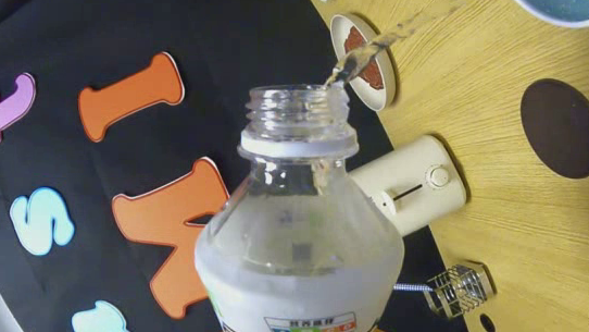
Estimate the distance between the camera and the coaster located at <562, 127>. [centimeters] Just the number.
25.3

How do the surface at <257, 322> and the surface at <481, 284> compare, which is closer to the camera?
surface at <257, 322>

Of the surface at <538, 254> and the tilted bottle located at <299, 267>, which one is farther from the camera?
surface at <538, 254>

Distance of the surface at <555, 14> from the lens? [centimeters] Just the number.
12.7

